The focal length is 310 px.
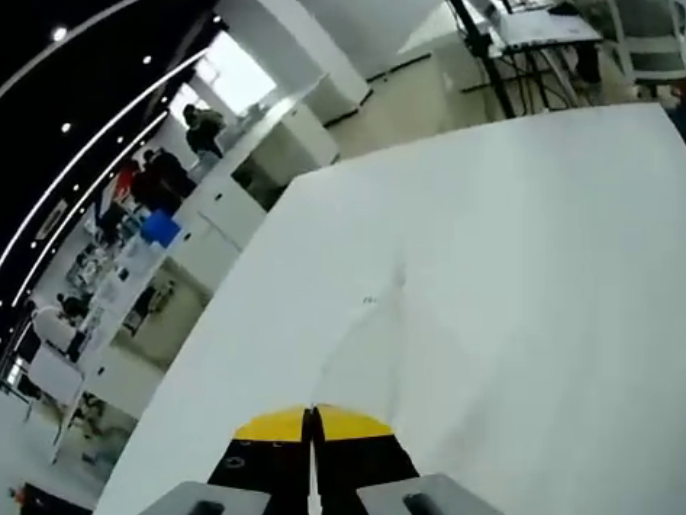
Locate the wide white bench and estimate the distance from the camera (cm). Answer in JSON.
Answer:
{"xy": [528, 292], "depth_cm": 34.6}

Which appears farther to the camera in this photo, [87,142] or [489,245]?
[87,142]

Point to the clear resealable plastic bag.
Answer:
(372, 303)

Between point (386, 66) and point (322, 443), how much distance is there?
5094 millimetres

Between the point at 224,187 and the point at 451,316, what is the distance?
7.381ft

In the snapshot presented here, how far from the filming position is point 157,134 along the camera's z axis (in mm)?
4387

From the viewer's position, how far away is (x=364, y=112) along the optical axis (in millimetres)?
3771

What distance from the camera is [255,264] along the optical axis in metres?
0.864

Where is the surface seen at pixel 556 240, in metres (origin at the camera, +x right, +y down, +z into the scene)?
(0.306, -0.026, 0.360)

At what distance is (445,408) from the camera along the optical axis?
319 millimetres

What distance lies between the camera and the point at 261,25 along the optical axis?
322.8 cm

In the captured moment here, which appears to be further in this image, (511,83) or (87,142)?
(87,142)

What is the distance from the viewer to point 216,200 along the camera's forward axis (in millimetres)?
2213

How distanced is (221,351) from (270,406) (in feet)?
0.867

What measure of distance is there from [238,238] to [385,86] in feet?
10.999

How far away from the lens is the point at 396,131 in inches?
110.15

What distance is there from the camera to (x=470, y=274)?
0.422 m

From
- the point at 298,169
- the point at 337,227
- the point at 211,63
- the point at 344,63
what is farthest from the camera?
the point at 211,63

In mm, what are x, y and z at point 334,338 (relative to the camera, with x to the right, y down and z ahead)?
(-13, 135, 502)
